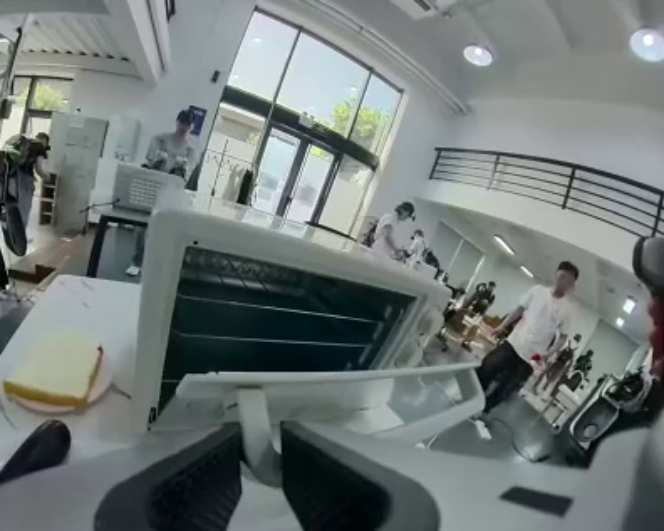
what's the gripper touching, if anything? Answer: the white oven door's handle
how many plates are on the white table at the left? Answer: just one
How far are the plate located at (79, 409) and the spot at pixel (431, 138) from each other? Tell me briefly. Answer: 6.91 m
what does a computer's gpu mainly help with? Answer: graphics and parallel calculations
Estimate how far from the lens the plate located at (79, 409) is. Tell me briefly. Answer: 0.17 m from the camera.
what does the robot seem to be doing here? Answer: opening or closing a toaster oven
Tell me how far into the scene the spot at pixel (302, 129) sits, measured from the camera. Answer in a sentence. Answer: I'd say 4.73 m.
